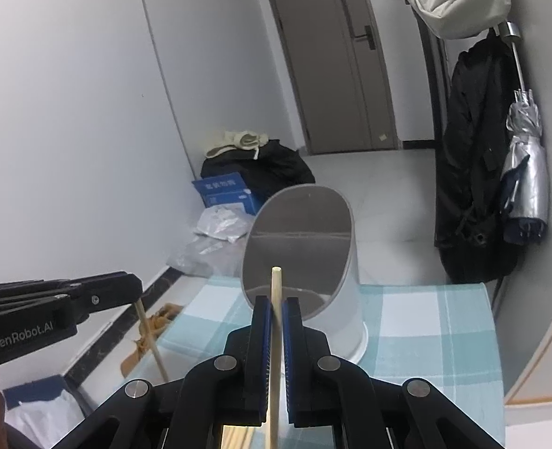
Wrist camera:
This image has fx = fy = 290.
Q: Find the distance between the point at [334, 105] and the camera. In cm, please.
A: 236.7
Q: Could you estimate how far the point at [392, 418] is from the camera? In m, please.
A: 0.060
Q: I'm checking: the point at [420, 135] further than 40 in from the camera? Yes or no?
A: Yes
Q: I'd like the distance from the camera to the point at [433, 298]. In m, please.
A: 0.328
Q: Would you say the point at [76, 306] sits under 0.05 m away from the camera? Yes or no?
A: No
